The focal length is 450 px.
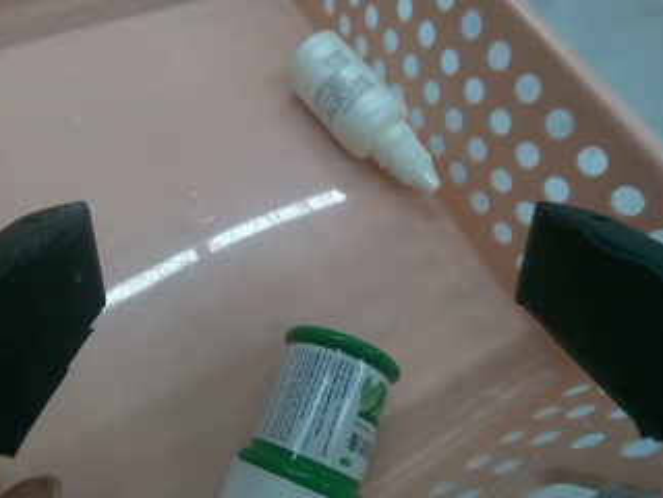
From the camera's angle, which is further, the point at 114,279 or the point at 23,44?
the point at 23,44

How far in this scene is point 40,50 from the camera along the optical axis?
0.20 meters

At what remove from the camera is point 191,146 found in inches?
7.65

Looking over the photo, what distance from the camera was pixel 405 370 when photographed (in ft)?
0.57

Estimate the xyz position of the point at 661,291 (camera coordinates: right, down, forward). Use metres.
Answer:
(0.045, 0.006, 0.066)

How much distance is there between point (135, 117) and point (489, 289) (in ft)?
0.56

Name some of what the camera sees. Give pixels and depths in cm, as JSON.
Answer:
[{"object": "green-capped bottle", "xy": [320, 413], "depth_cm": 12.7}]

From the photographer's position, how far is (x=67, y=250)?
73 mm

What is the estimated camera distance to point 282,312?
0.17 meters

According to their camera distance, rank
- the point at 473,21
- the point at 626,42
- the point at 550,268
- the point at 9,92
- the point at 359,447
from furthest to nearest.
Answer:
1. the point at 626,42
2. the point at 9,92
3. the point at 473,21
4. the point at 359,447
5. the point at 550,268

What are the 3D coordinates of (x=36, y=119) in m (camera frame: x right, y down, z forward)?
(-0.130, -0.057, 0.185)

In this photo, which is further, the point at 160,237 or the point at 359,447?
the point at 160,237

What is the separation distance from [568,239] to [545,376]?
0.12 m

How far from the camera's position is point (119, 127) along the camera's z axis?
0.627ft

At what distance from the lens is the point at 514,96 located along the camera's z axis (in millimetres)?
154

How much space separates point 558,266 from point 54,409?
0.504 ft

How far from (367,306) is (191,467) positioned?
8.6 cm

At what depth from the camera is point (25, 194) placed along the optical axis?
0.560ft
